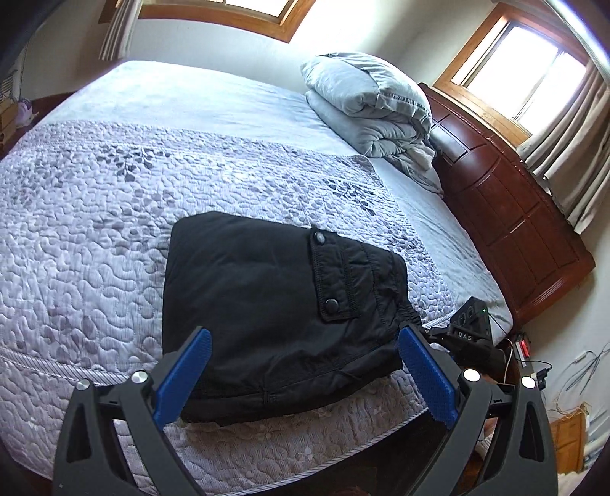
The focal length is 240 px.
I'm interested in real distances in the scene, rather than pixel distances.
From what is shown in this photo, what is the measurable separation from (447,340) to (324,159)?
26.76 inches

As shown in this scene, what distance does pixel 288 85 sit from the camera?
1605 millimetres

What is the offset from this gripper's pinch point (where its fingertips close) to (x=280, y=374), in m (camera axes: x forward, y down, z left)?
(0.073, 0.074, 0.022)

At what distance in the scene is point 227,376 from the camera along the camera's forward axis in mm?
182

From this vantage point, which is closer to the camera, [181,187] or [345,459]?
[345,459]

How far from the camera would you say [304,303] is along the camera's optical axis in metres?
0.258

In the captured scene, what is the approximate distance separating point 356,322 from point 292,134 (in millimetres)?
759

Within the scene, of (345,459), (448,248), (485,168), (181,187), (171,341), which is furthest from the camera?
(485,168)

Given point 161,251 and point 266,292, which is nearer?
point 266,292

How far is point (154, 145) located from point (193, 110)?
0.306 m

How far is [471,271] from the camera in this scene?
780mm

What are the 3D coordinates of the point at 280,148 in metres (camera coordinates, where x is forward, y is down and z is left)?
(0.683, -0.352, 0.073)

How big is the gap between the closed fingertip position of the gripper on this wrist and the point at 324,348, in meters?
0.128

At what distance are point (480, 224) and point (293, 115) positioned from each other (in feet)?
3.663

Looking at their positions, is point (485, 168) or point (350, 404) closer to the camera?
point (350, 404)

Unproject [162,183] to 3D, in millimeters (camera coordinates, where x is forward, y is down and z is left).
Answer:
(380, -148, 273)

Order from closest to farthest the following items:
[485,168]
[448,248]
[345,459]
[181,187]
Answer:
[345,459], [181,187], [448,248], [485,168]

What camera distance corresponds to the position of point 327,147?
0.845 metres

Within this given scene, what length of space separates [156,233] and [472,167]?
5.000 feet

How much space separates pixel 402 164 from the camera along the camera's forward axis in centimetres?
104.7

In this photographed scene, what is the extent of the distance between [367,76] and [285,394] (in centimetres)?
128.6

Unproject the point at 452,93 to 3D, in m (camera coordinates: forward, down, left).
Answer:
(1.165, -1.251, -1.117)

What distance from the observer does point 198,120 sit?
60.1 centimetres

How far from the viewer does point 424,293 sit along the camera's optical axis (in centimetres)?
51.9

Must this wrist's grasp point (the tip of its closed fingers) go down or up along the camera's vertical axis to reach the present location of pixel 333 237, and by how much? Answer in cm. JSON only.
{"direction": "up", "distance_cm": 6.5}

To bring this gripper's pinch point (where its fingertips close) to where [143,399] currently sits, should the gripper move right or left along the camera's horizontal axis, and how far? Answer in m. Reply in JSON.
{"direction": "left", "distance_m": 0.053}

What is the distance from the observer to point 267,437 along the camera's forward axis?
21.7cm
